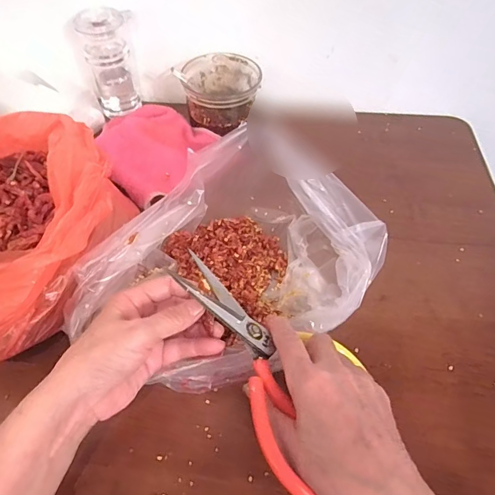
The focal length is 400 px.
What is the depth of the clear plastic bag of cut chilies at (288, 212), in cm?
36.1
